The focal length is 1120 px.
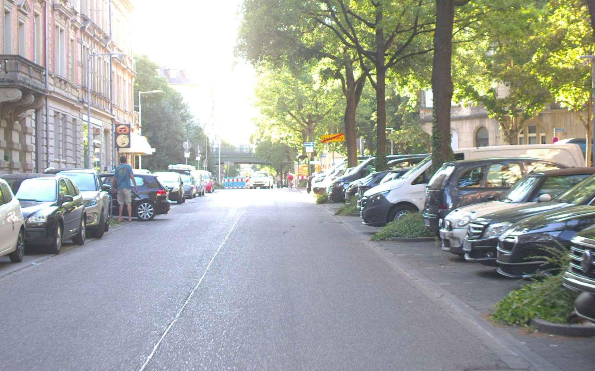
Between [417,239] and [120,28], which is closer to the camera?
[417,239]

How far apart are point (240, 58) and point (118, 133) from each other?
19.4 metres

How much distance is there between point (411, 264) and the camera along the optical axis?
57.4 ft

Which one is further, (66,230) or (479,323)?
(66,230)

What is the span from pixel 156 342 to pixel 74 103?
138ft

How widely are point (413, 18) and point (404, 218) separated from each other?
11.9 metres

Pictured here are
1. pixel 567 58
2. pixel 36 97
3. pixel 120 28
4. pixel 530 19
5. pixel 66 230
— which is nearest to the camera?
pixel 66 230

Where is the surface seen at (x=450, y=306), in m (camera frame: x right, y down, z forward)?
(1.67, 1.32, 12.26)

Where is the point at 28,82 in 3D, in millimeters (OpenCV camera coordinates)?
(-8732, -3330, 36325)

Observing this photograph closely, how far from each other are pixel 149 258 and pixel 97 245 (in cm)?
421

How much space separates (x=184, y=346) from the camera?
31.5 ft

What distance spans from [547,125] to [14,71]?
38518 mm

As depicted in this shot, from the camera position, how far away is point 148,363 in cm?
889

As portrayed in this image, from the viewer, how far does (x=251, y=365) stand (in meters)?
8.64

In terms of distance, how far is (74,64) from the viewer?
5068 centimetres

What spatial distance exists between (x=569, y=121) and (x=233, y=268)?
51.2 m

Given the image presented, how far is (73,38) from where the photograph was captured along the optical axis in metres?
50.7

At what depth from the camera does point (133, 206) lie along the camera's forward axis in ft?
110

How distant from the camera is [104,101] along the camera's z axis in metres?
59.9

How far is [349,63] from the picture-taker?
44.0 m

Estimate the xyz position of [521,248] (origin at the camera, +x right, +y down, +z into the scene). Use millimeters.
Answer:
(2535, 712, 12686)

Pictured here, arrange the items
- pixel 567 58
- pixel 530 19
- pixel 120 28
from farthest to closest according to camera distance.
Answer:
pixel 120 28 → pixel 567 58 → pixel 530 19
